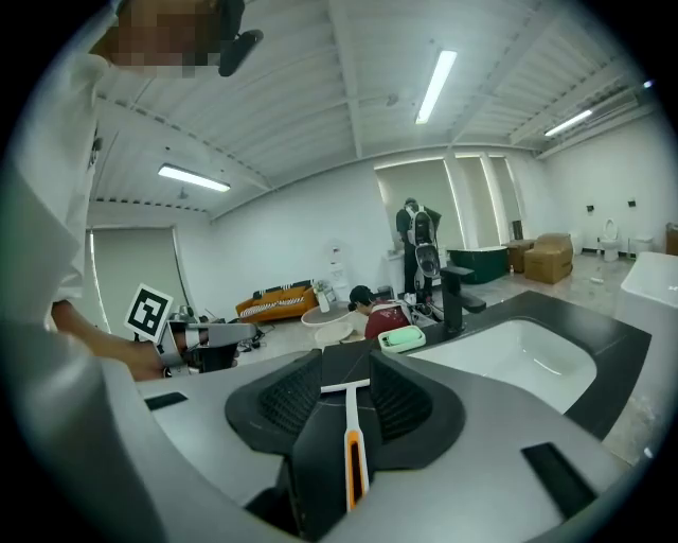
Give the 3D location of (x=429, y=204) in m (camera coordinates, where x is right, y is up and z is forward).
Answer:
(1.806, 1.395, 2.909)

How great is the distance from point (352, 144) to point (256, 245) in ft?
9.579

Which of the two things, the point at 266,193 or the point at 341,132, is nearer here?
the point at 341,132

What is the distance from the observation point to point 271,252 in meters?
3.393

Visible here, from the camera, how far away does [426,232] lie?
1927 mm

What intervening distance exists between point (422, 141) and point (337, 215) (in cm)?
230.1

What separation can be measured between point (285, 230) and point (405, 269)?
2522mm

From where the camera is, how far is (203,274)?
3105 mm

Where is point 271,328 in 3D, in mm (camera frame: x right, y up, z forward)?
(-1353, -1090, 2836)

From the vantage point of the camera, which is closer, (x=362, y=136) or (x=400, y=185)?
(x=362, y=136)

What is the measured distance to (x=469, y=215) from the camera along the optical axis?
9.010ft

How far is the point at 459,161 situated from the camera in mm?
2625

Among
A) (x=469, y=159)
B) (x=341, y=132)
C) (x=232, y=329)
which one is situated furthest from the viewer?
(x=469, y=159)

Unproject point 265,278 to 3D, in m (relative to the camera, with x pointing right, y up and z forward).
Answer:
(-1.792, -0.156, 3.519)

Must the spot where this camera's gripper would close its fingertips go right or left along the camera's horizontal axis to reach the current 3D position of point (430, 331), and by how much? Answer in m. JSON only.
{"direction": "right", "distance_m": 0.291}

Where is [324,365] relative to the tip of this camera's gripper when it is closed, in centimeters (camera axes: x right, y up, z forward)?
(-4.5, -22.9, 33.3)

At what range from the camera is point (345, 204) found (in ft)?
9.941

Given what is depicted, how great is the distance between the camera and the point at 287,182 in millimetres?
2956

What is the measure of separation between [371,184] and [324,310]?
259.0 cm

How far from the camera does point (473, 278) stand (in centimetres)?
241.6

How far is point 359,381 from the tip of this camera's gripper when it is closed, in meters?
0.321

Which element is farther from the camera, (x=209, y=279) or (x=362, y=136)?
(x=209, y=279)

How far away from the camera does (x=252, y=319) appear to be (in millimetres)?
2991

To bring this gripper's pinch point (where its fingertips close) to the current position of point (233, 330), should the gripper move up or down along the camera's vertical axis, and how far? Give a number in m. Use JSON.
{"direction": "down", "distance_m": 0.037}

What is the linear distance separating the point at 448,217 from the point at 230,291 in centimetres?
548.9

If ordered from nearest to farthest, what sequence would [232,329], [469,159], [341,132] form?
[232,329]
[341,132]
[469,159]

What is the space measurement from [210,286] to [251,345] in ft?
7.141
